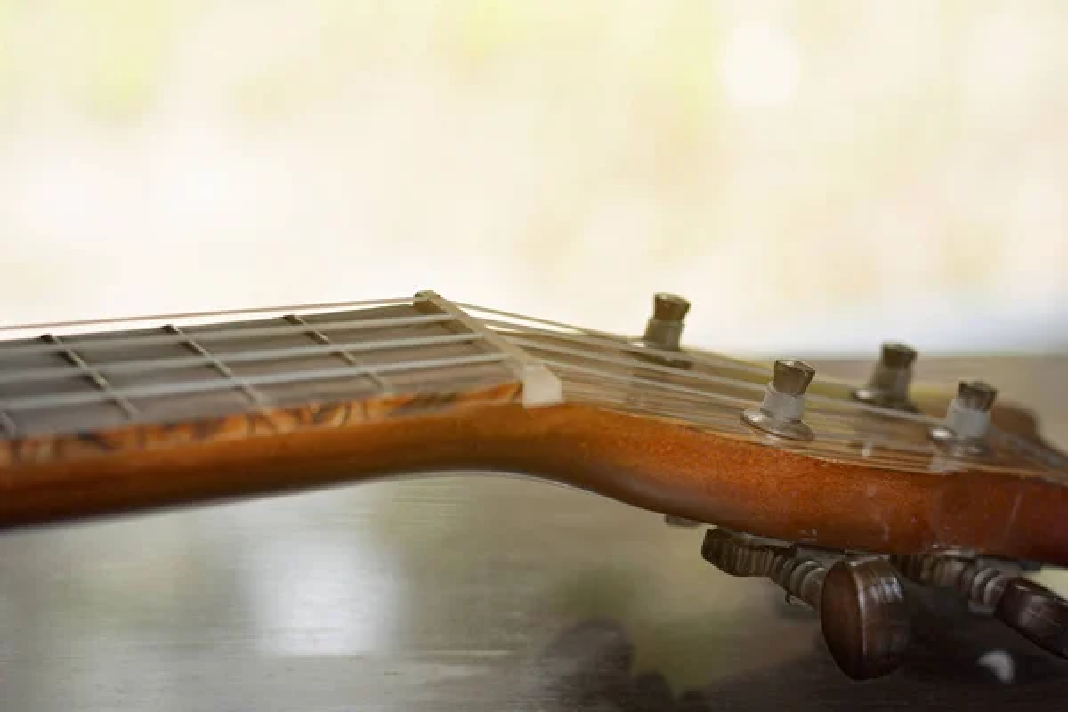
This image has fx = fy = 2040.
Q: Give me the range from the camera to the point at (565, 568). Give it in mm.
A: 424
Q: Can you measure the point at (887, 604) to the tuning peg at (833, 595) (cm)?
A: 0.9
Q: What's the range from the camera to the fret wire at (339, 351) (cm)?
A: 34.3
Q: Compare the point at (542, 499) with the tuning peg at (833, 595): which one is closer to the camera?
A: tuning peg at (833, 595)
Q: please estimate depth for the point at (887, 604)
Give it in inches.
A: 13.5
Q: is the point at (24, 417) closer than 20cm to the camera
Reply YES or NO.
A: NO
